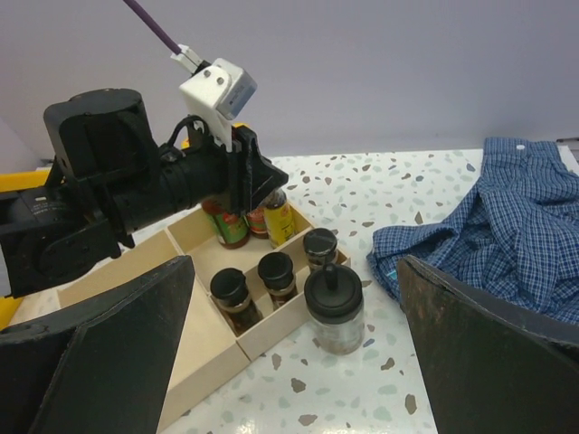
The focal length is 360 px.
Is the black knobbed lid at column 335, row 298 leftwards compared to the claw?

No.

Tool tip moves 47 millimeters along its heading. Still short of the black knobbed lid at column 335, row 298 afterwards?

Yes.

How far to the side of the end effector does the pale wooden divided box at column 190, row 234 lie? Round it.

17 centimeters left.

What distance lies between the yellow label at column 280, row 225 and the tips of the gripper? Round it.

35 centimeters.

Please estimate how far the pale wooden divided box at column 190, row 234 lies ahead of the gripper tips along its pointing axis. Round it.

26 centimeters.

